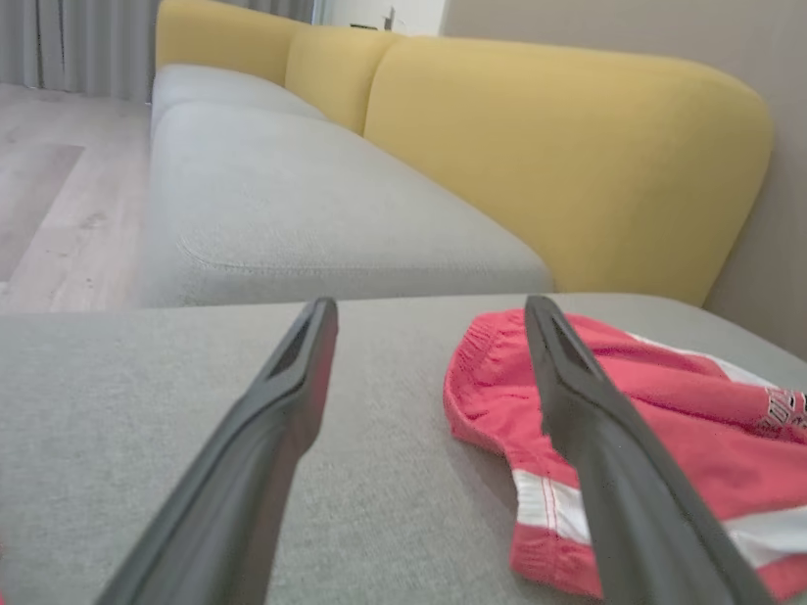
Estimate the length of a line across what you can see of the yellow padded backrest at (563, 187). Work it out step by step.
True size ~ 41.9 cm
Opposite edges: (554, 277), (577, 49)
Size in the image = sqrt((577 - 554)**2 + (277 - 49)**2) = 229 px
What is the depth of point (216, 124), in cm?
103.5
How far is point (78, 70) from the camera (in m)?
2.77
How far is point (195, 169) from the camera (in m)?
0.74
